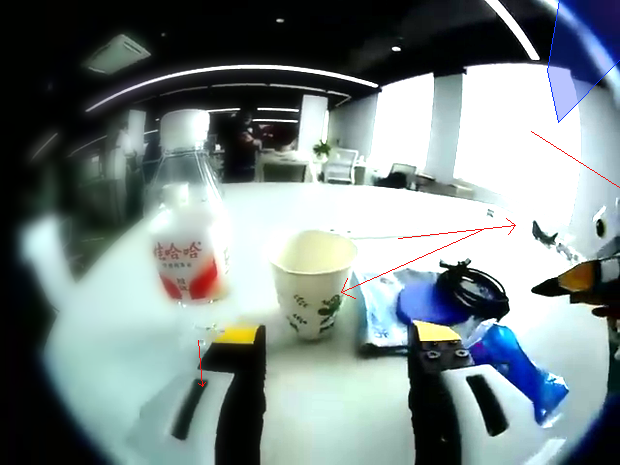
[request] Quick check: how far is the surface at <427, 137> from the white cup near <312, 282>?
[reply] 3512 mm
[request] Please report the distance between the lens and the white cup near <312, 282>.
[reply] 127 mm
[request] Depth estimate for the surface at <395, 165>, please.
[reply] 2808 mm
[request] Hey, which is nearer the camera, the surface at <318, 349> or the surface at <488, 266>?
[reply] the surface at <318, 349>
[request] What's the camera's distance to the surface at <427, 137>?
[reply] 2780 mm
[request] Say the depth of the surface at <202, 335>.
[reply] 144 mm
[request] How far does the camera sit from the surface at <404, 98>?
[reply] 3053 mm
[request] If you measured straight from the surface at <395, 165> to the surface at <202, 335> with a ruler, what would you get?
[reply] 3102 mm
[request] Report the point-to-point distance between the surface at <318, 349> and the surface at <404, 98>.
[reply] 4244 mm
